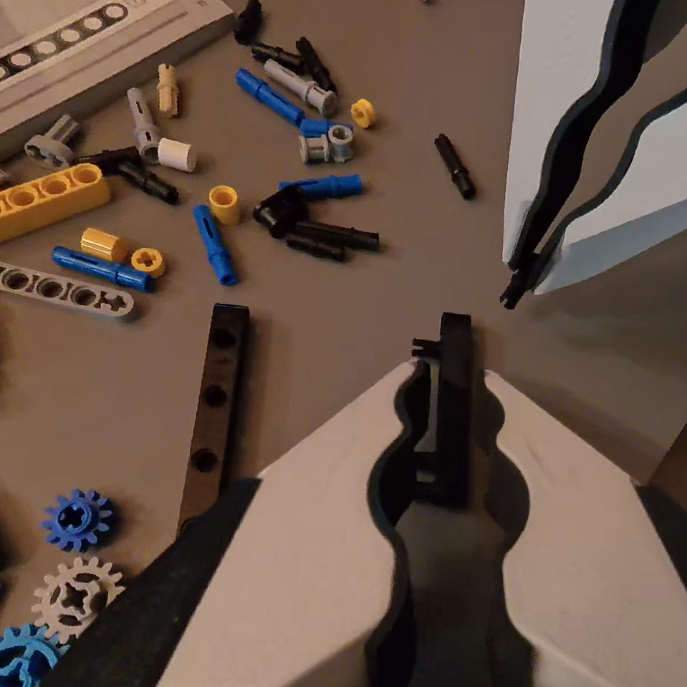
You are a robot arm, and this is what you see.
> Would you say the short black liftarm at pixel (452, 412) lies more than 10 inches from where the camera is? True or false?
false
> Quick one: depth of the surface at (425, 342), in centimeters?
16.0 centimeters
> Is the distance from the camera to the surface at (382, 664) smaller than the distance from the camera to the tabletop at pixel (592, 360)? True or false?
true
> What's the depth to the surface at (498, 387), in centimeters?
11.8 centimeters
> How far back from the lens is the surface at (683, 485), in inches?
6.7 inches
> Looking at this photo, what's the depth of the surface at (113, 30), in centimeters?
20.9 centimeters
